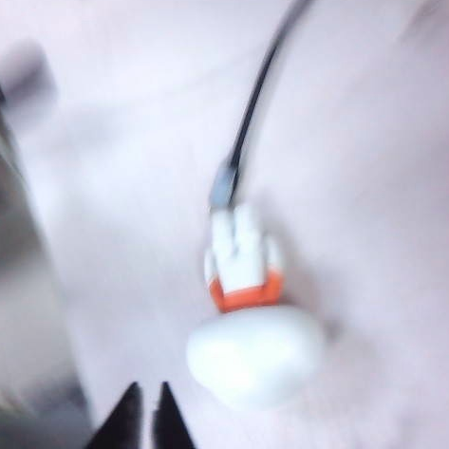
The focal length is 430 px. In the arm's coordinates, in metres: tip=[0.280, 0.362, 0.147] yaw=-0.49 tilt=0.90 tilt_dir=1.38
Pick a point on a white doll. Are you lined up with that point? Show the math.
White doll: at (255, 353)
Going straight down, the gripper lands at: (246, 374)
Error right in the image ≈ 0.004 m
Error up in the image ≈ 0.008 m
Image right, in the arm's axes = (cos(yaw), sin(yaw)) = (cos(-0.49), sin(-0.49)) = (0.882, -0.471)
Image up, in the arm's axes = (-sin(yaw), cos(yaw)) = (0.471, 0.882)
Move = error right × image right + error up × image up = 0.004 × (0.882, -0.471) + 0.008 × (0.471, 0.882) = (0.007, 0.005) m
New position = tip + move = (0.280, 0.362) + (0.007, 0.005) = (0.287, 0.367) m
Distance to move = √(0.007² + 0.005²) = 0.009 m
Lined up (within 0.02 m)? 0.009 < 0.02, so yes
